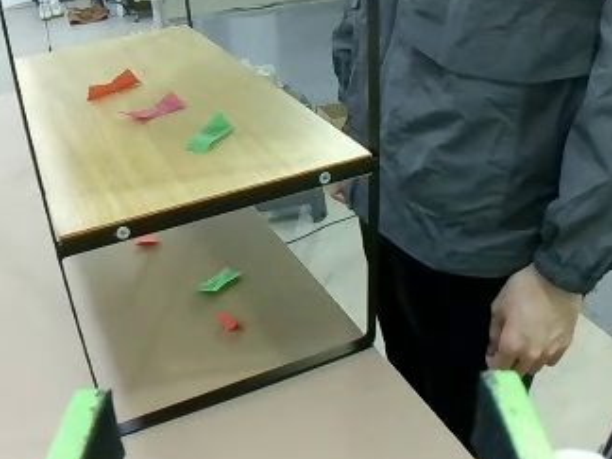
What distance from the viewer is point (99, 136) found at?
1.572 ft

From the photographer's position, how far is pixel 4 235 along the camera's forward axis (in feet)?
2.209

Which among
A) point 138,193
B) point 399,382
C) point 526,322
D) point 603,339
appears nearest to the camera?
point 138,193

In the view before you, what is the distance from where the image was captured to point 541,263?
0.524m

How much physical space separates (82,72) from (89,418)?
0.544 metres

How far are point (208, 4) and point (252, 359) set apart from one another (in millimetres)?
1488

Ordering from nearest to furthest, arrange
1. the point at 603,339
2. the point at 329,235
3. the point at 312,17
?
the point at 603,339, the point at 329,235, the point at 312,17

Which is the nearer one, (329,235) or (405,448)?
(405,448)

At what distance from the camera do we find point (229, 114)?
50.1cm

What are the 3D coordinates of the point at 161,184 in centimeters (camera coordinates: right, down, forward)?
(-8.9, -2.8, 41.2)

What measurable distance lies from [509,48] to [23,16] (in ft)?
18.630

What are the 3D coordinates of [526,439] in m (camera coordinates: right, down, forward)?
(0.039, 0.038, 0.114)

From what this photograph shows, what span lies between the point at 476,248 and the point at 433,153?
9.8 cm

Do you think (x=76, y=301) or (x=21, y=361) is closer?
(x=21, y=361)

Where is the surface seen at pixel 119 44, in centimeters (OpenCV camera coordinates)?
(-19.5, -19.4, 68.0)

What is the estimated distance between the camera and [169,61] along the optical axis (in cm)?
62.5

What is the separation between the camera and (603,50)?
45.7 cm

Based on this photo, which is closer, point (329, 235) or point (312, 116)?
point (312, 116)

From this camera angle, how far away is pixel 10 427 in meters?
0.449

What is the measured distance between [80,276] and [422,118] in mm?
342

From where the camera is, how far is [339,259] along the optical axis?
220.3cm

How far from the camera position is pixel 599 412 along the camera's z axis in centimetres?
146.9

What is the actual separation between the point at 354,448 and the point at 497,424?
1.082 ft
